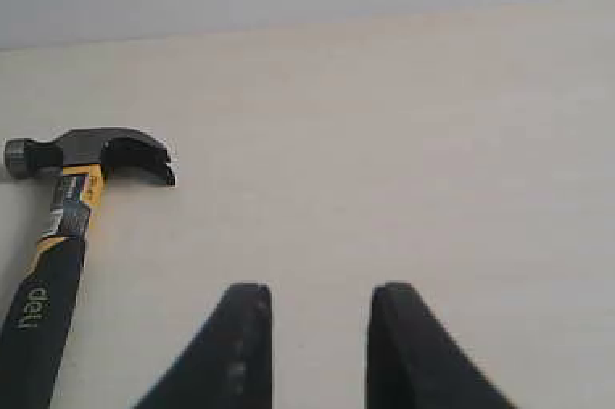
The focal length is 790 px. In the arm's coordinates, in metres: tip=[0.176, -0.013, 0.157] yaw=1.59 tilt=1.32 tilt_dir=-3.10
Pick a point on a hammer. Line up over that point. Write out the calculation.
Hammer: pixel (47, 280)
Where the gripper would land: below the picture
Gap right in the picture ≈ -0.142 m
Gap up in the picture ≈ 0.191 m
Picture right, in the arm's axes = (cos(yaw), sin(yaw)) = (cos(1.59), sin(1.59)) = (-0.019, 1.000)
Picture up, in the arm's axes = (-sin(yaw), cos(yaw)) = (-1.000, -0.019)
Move = gap right · picture right + gap up · picture up = -0.142 · (-0.019, 1.000) + 0.191 · (-1.000, -0.019) = (-0.188, -0.146) m
Goal = tip + move = (0.176, -0.013) + (-0.188, -0.146) = (-0.012, -0.159) m
Distance to move = √((-0.188)² + (-0.146)²) = 0.238 m
Lined up before the move (within 0.02 m)? 0.238 ≥ 0.02, so no
